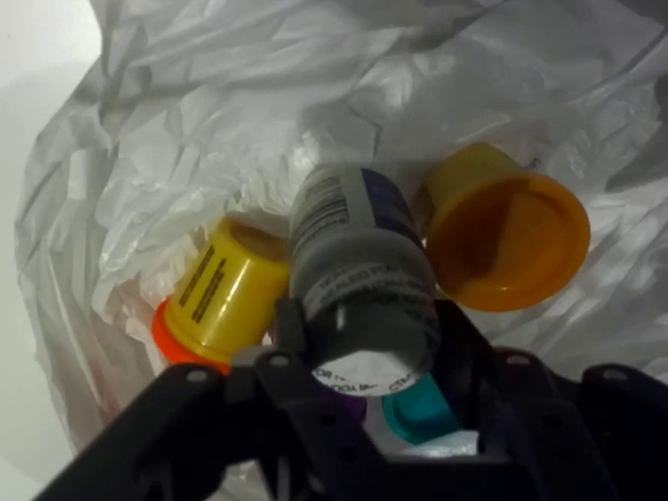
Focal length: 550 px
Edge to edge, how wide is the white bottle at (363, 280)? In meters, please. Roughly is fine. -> 0.04 m.
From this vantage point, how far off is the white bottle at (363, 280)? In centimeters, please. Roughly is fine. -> 15 cm.
